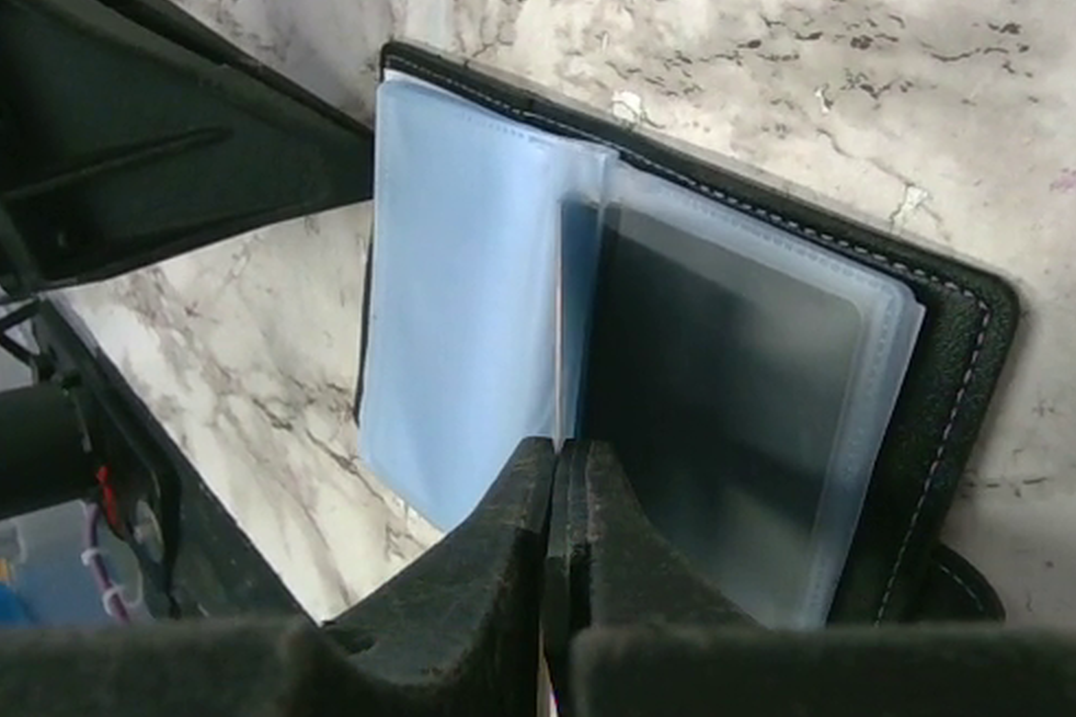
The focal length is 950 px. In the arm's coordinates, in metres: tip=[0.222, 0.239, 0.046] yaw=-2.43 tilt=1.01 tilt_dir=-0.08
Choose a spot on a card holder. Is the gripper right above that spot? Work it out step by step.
Card holder: at (559, 154)
Where the gripper would land: (685, 417)
Error right in the picture ≈ -0.030 m
Error up in the picture ≈ 0.045 m
Picture right, in the arm's axes = (cos(yaw), sin(yaw)) = (cos(-2.43), sin(-2.43)) = (-0.757, -0.653)
Picture up, in the arm's axes = (-sin(yaw), cos(yaw)) = (0.653, -0.757)
Move = error right × picture right + error up × picture up = -0.030 × (-0.757, -0.653) + 0.045 × (0.653, -0.757) = (0.052, -0.014) m
Target = tip + move = (0.222, 0.239) + (0.052, -0.014) = (0.274, 0.225) m
Length of the move = √(0.052² + (-0.014)²) = 0.054 m
Lined up (within 0.02 m)? 0.054 ≥ 0.02, so no
